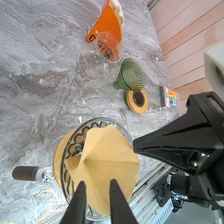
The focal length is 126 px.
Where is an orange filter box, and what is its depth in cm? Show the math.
Position in the image: (106, 23)
Edges: (88, 29), (122, 31)
Span in pixels = √((122 - 88)² + (31 - 29)²) = 34 px
Real span ≈ 10.0 cm
Depth = focal length × real span / span in pixels = 126 × 10.0 / 34 = 37.1 cm
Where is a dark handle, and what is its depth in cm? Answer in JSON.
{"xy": [22, 172], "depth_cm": 20.1}
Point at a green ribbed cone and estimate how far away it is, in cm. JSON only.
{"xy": [132, 75], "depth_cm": 40.2}
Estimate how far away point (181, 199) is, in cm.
45.9
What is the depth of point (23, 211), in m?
0.246
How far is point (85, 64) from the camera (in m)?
0.385
